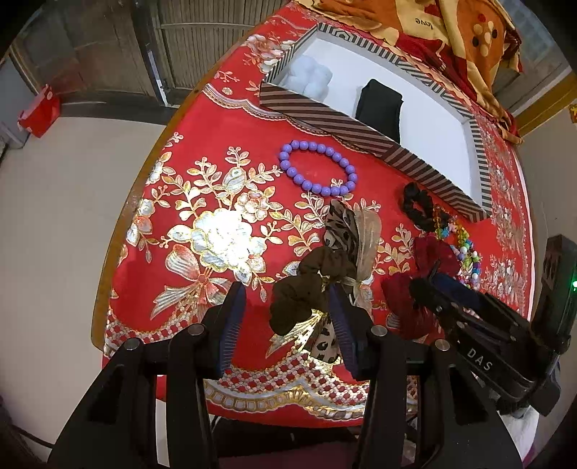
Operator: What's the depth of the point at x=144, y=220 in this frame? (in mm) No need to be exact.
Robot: 162
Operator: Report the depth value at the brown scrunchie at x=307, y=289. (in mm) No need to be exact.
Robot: 146
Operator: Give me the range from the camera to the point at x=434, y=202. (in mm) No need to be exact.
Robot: 228
